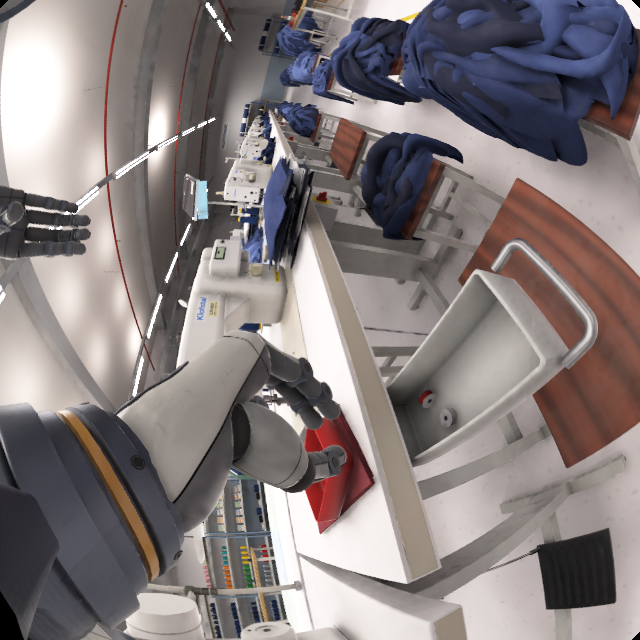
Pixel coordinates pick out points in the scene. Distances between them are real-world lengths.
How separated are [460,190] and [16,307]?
144.56 inches

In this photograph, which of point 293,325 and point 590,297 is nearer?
point 590,297

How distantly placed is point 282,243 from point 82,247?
0.399m

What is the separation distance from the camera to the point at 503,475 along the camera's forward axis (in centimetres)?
71.5

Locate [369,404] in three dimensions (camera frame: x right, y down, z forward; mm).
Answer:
(52, 90, 273)

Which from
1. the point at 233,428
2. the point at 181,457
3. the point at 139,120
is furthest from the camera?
the point at 139,120

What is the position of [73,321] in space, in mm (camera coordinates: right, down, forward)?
(-3364, 20, 2590)

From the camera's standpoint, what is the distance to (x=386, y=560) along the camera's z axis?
0.180 metres

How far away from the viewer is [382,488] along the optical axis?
21.1 centimetres

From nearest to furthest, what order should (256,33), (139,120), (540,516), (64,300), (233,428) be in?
(233,428)
(540,516)
(64,300)
(139,120)
(256,33)

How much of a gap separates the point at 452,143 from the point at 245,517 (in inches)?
247.70

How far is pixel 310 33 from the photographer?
8.695 ft

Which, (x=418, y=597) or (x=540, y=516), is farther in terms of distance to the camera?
(x=540, y=516)

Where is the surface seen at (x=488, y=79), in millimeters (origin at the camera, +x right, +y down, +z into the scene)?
(314, -448, 286)

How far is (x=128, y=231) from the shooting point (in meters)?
4.211

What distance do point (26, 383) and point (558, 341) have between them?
3.580m

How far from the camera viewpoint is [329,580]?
0.991ft

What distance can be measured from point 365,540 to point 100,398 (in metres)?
4.390

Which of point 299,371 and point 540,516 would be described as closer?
point 299,371

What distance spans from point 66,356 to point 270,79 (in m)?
12.371

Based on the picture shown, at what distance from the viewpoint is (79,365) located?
2.440 metres

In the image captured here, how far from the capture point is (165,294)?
7.603 meters

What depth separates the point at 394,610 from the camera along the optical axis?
0.478 feet
